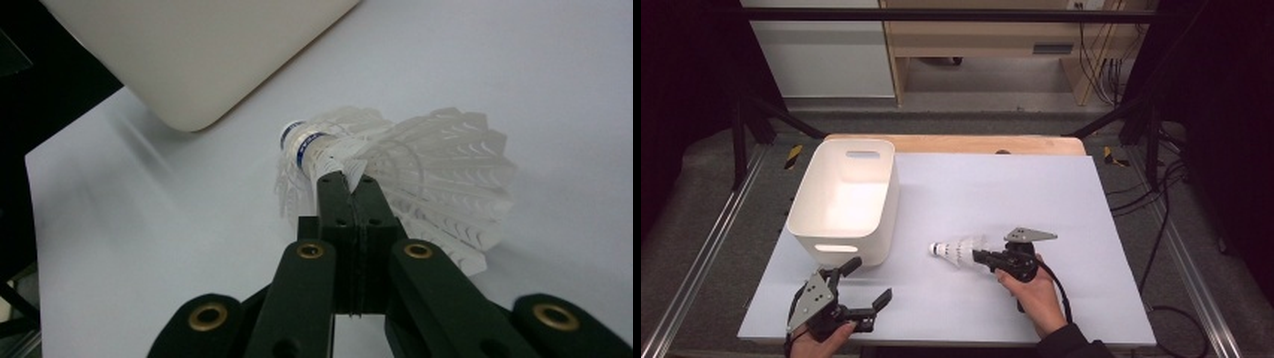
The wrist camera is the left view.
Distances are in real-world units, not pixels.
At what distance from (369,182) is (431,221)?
31 millimetres

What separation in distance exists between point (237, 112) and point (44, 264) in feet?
0.616

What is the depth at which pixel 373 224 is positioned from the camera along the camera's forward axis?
8.2 cm

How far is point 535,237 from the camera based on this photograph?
0.125m

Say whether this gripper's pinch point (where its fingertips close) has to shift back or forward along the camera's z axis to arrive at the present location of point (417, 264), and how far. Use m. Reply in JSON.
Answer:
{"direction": "back", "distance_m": 0.045}

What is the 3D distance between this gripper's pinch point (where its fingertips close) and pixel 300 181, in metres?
0.059

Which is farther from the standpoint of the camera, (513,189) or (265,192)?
(265,192)

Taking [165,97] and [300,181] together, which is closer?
[300,181]

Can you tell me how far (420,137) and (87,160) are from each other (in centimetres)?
34.8

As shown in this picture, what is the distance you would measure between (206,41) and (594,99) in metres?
0.237

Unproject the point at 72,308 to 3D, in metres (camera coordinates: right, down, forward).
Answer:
(-0.152, 0.081, 0.201)

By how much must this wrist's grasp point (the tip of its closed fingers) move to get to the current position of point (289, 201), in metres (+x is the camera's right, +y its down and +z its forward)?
(-0.024, 0.007, 0.068)

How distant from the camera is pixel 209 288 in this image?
17.1 cm

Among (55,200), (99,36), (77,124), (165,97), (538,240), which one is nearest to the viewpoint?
(538,240)

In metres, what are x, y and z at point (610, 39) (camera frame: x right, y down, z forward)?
(0.158, -0.075, 0.173)

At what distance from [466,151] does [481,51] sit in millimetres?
117

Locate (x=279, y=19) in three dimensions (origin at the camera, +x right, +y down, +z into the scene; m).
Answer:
(-0.030, -0.130, 0.265)

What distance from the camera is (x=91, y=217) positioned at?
26.2cm

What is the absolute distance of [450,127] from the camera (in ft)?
0.422

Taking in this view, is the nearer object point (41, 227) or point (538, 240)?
point (538, 240)

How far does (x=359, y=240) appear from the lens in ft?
0.263

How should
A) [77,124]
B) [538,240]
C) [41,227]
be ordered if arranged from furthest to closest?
1. [77,124]
2. [41,227]
3. [538,240]

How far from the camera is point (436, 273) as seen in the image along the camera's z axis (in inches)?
2.52

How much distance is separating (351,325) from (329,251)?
63 mm

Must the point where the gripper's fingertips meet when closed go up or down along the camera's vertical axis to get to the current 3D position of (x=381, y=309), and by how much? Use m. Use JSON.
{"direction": "down", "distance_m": 0.026}

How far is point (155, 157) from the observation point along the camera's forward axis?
28.4 cm

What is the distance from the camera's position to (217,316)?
0.193 ft
